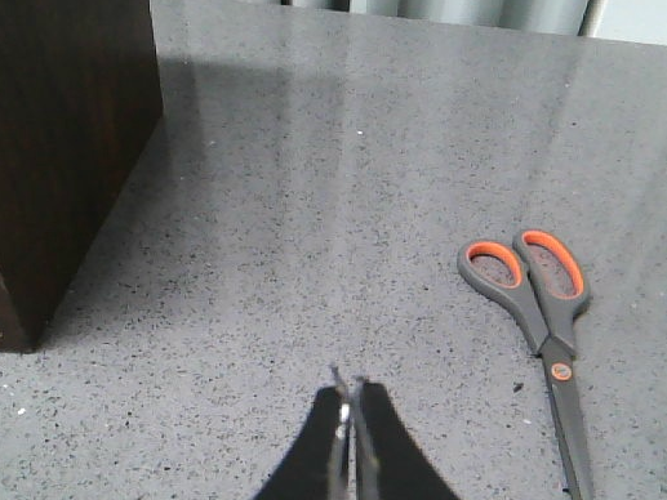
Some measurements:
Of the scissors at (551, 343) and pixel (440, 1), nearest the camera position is the scissors at (551, 343).
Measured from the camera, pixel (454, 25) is 27.1 inches away.
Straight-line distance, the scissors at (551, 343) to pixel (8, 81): 11.8 inches.
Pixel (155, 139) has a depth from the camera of 19.1 inches.
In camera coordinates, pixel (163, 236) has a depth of 16.0 inches.
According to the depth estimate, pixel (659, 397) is 13.3 inches from the camera.
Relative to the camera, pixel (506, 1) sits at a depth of 27.4 inches.
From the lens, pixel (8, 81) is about 11.2 inches away.
